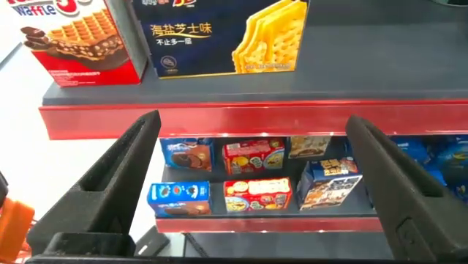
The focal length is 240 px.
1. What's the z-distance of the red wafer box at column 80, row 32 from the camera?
0.21 m
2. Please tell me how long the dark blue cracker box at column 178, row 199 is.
0.13 m
